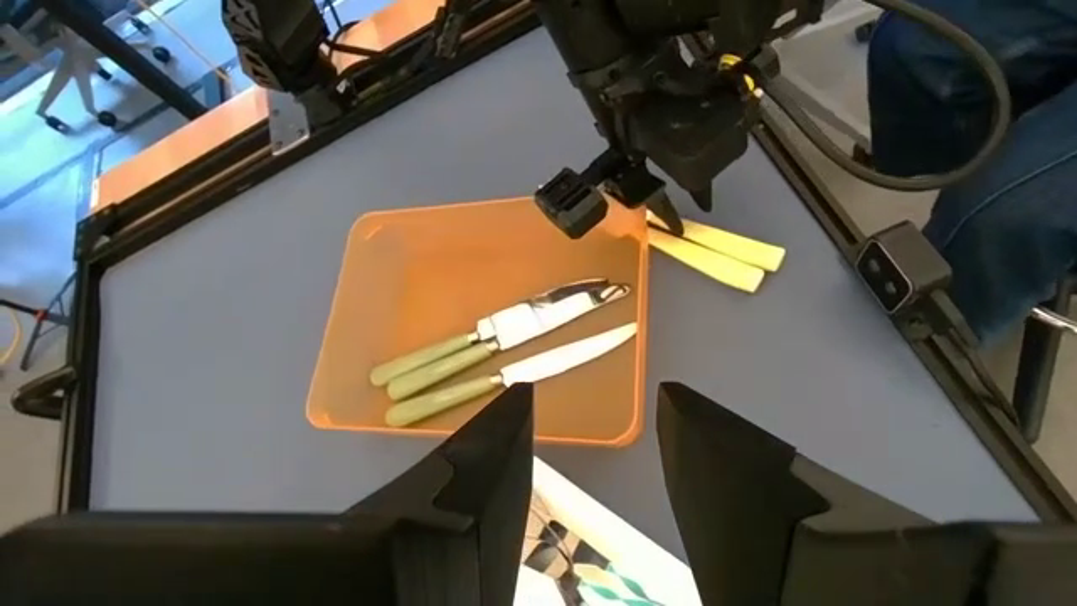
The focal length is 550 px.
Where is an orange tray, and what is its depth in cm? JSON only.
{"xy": [450, 261], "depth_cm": 50.4}
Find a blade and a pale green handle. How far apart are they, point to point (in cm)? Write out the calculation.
Blade: at (574, 354), depth ≈ 43.1 cm
Pale green handle: at (435, 403), depth ≈ 44.6 cm
Difference in the image plane ≈ 12.1 cm
Depth difference = 44.6 − 43.1 = 1.5 cm
Straight-line distance = √(difference in the image plane² + depth difference²) = √(12.1² + 1.5²) = 12.2 cm
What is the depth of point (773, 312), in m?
0.402
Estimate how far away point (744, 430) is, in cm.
8.2
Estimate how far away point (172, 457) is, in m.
0.526
